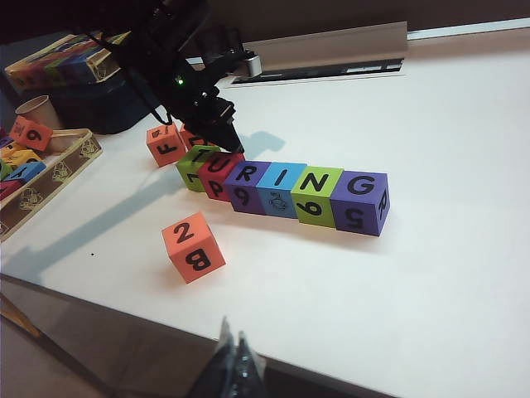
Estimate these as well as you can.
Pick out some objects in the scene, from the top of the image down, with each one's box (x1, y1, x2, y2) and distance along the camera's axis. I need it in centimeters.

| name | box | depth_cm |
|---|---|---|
| paper cup | [15, 95, 63, 129] | 81.8 |
| colorful block box | [10, 116, 53, 151] | 77.3 |
| red letter block | [147, 124, 186, 167] | 63.6 |
| wooden tray | [0, 129, 103, 241] | 71.1 |
| colorful block box | [0, 136, 13, 148] | 82.2 |
| colorful block box | [0, 142, 27, 158] | 77.9 |
| colorful block box | [176, 145, 220, 192] | 53.6 |
| colorful block box | [6, 149, 41, 170] | 73.1 |
| colorful block box | [197, 152, 244, 201] | 50.2 |
| colorful block box | [0, 159, 13, 180] | 68.8 |
| colorful block box | [224, 161, 271, 215] | 46.5 |
| colorful block box | [4, 161, 46, 183] | 67.0 |
| colorful block box | [257, 163, 307, 218] | 44.4 |
| colorful block box | [292, 166, 343, 227] | 41.9 |
| colorful block box | [330, 171, 390, 236] | 39.0 |
| colorful block box | [0, 180, 22, 200] | 64.0 |
| red letter block | [162, 212, 225, 284] | 40.7 |

